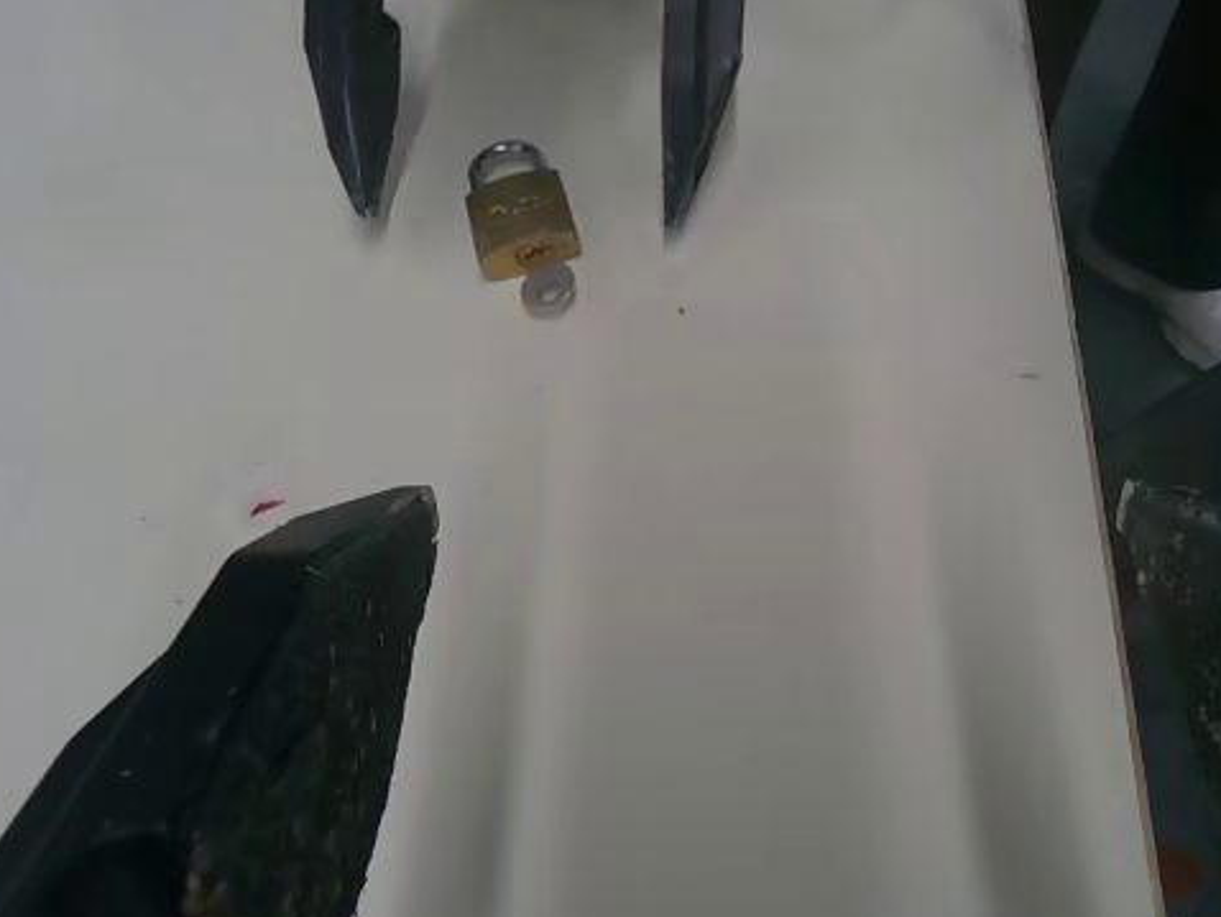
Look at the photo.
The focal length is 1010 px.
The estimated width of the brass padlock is 0.022 m.
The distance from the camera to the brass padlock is 0.227 m.
